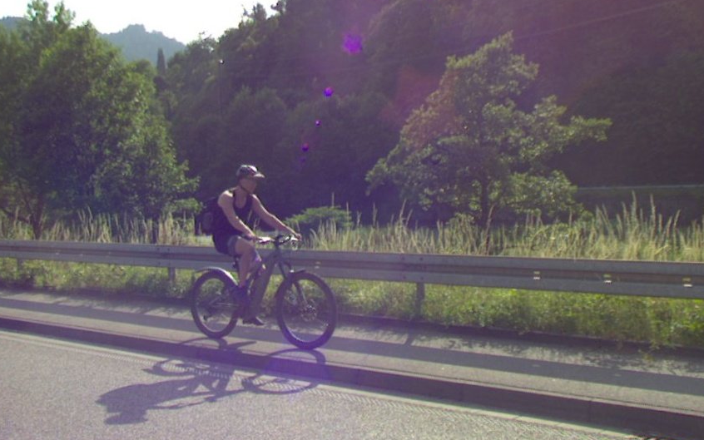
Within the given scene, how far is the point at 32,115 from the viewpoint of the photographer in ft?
129

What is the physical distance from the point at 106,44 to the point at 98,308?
1312 inches

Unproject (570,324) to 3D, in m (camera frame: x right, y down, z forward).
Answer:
(2.00, 0.94, 8.00)

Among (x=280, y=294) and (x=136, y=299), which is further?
(x=136, y=299)

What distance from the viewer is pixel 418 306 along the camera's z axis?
8989mm

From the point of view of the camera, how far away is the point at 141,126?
40.6 m

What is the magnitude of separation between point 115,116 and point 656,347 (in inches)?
1436

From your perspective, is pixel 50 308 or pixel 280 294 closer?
pixel 280 294

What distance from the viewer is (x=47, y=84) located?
38.8 m

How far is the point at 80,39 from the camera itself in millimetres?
39991

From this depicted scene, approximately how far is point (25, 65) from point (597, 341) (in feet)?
138

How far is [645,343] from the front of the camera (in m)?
7.46

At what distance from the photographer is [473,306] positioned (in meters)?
8.80

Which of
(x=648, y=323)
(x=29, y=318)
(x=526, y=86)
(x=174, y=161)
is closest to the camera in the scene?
(x=648, y=323)

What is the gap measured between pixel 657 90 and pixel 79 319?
80797 mm

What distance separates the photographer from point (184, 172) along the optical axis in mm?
37652

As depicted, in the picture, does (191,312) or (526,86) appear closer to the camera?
(191,312)

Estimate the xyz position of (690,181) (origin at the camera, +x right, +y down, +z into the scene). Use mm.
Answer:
(32012, -3603, 83007)

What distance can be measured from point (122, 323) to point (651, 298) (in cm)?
604

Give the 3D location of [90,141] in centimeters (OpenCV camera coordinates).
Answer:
(-1262, -366, 3873)

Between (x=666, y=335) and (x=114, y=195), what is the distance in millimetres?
32192

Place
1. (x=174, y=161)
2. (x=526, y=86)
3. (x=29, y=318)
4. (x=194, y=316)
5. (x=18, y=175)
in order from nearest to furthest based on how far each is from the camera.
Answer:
1. (x=194, y=316)
2. (x=29, y=318)
3. (x=526, y=86)
4. (x=174, y=161)
5. (x=18, y=175)

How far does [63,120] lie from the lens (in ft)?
126
